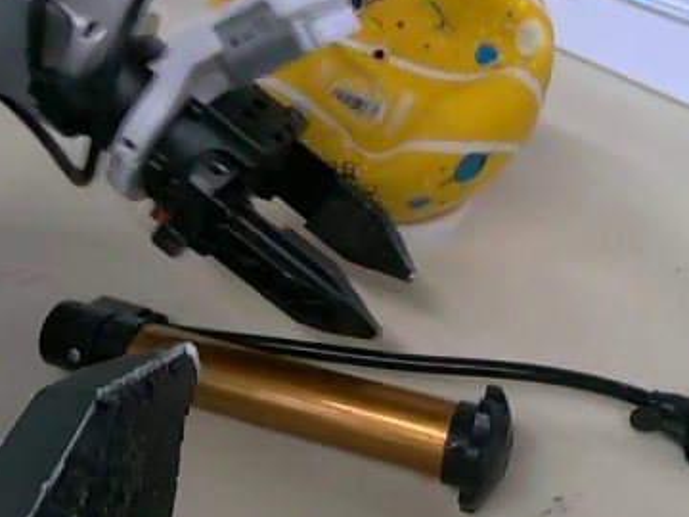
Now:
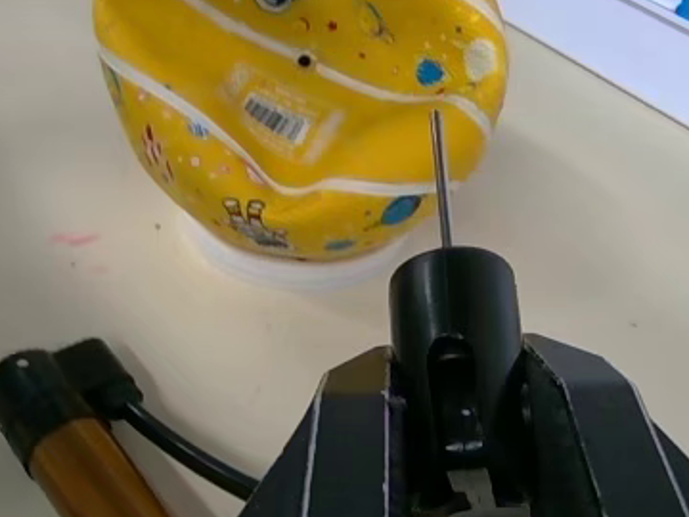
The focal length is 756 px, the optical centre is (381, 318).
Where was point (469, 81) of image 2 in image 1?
[521, 55]
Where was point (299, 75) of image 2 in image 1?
[375, 66]
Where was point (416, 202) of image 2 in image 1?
[482, 159]
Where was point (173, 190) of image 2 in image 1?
hidden
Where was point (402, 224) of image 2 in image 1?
[471, 183]
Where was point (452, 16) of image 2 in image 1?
[504, 3]
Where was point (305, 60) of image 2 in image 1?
[379, 53]
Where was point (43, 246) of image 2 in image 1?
hidden
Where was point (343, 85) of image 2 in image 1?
[412, 71]
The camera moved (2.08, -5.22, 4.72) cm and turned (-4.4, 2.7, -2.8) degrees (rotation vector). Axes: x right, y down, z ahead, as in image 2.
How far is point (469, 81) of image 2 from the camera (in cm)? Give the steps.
Same point in image 1: (521, 55)
Lens distortion: small
Corrected for the turn = (521, 55) rotated by (4.4, -2.7, 2.8) degrees = (502, -3)
Disparity in y = -3 − 81 = -84 px
Pixels from centre = -3 − 318 = -321 px
Depth = (focal length × move down − pixels from centre × move ahead) / disparity = (756 × (-5.22) − (-321) × 4.72) / (-84) = (-3946.32 − (-1515.12)) / (-84) = -2431.2 / (-84) = 28.9 cm
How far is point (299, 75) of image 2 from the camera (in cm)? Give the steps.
Same point in image 1: (375, 66)
Lens distortion: small
Corrected for the turn = (375, 66) rotated by (4.4, -2.7, 2.8) degrees = (353, -2)
Disparity in y = -2 − 75 = -77 px
Pixels from centre = -2 − 318 = -320 px
Depth = (focal length × move down − pixels from centre × move ahead) / disparity = (756 × (-5.22) − (-320) × 4.72) / (-77) = (-3946.32 − (-1510.4)) / (-77) = -2435.92 / (-77) = 31.6 cm
